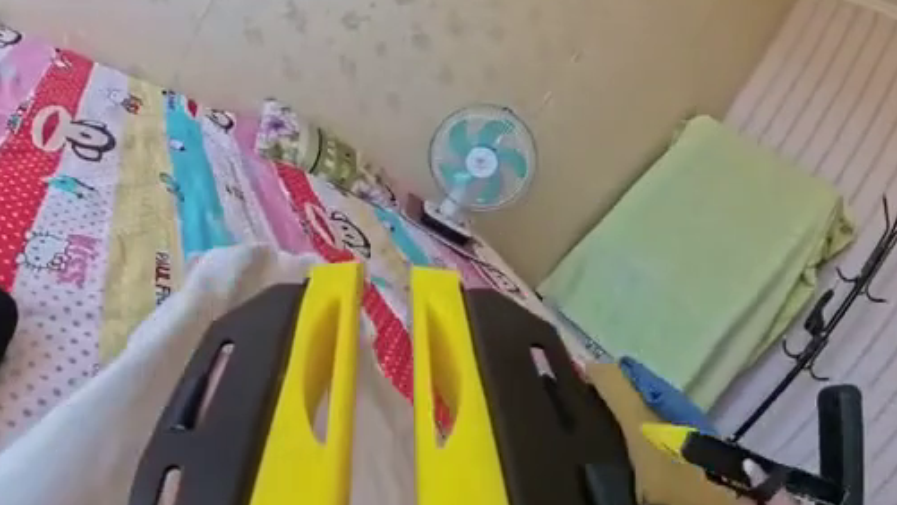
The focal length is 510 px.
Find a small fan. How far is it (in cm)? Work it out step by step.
Pixel: (484, 158)
Edge pixels: (431, 168), (528, 181)
Size in pixels = √((528 - 431)² + (181 - 168)²) = 98 px
Physical size ≈ 40.5 cm
Depth = focal length · physical size / size in pixels = 510 · 40.5 / 98 = 210.8 cm
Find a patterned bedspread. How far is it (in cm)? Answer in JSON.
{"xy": [90, 188], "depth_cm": 86.2}
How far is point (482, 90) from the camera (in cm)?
215.9
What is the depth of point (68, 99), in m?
1.112
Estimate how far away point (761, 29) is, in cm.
261.1
